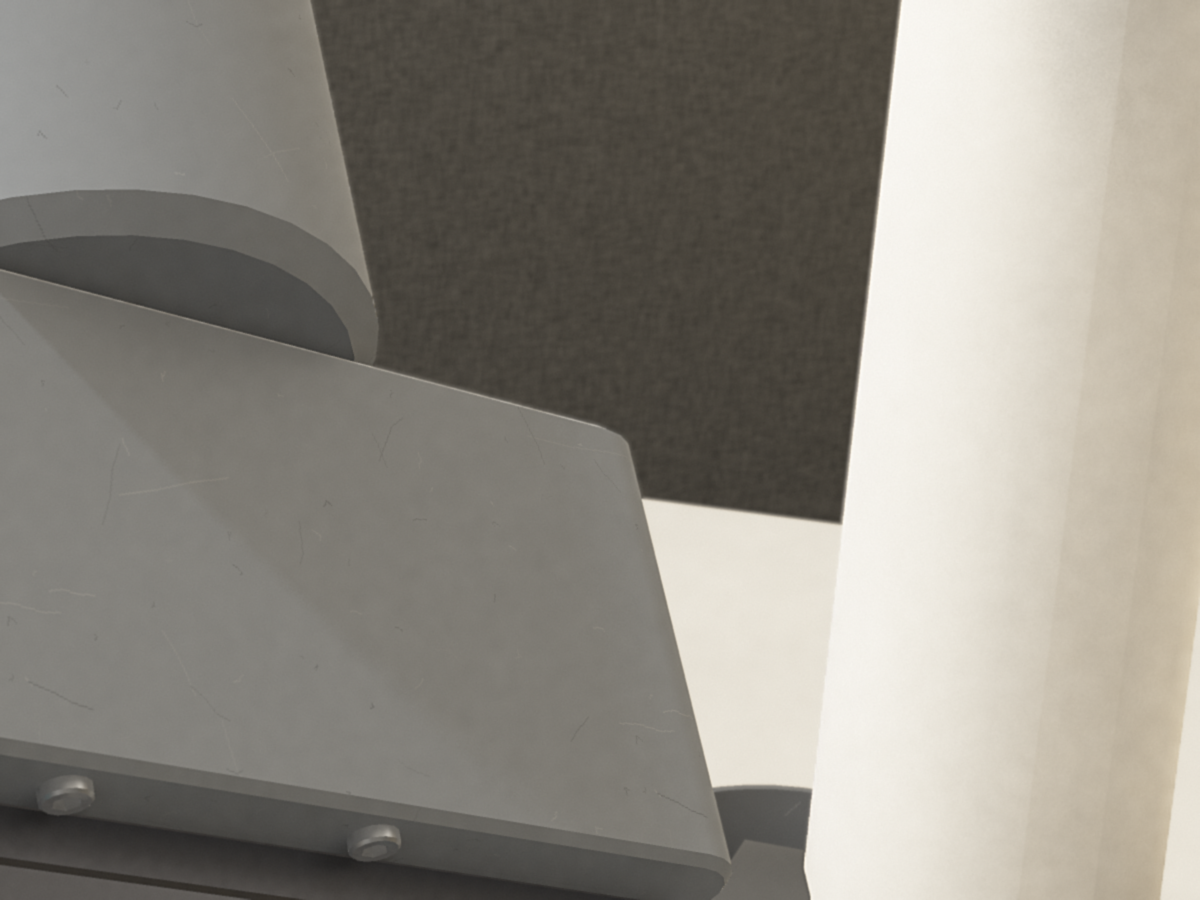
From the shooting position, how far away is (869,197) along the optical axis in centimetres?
383.6

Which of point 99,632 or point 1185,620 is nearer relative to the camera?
point 99,632

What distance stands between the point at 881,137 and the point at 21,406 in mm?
3519

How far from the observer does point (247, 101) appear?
353mm

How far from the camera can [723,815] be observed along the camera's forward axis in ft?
3.46

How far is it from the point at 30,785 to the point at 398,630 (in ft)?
0.15

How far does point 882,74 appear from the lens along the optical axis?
3.79 metres

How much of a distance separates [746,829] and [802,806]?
0.02 m

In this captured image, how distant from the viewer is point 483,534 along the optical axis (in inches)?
14.37

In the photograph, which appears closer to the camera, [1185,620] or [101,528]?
[101,528]

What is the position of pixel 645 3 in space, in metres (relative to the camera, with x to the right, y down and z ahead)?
(0.045, -0.438, 3.639)

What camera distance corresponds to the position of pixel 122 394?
34.1cm

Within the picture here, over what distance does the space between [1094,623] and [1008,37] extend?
0.10m

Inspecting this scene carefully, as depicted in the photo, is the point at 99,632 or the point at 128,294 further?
the point at 128,294

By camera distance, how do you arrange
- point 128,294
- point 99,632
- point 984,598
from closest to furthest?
point 99,632 < point 128,294 < point 984,598

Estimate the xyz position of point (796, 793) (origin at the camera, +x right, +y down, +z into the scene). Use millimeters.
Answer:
(56, 98, 1054)

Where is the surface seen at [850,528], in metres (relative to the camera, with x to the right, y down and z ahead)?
(0.045, 0.014, 0.669)

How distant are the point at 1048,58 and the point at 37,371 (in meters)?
0.33

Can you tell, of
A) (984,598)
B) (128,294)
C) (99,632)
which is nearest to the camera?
(99,632)

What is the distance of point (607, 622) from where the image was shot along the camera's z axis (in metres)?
0.37

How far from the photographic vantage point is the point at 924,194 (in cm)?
64.5

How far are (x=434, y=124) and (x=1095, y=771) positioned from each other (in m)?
2.95

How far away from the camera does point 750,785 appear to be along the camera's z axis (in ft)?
3.46
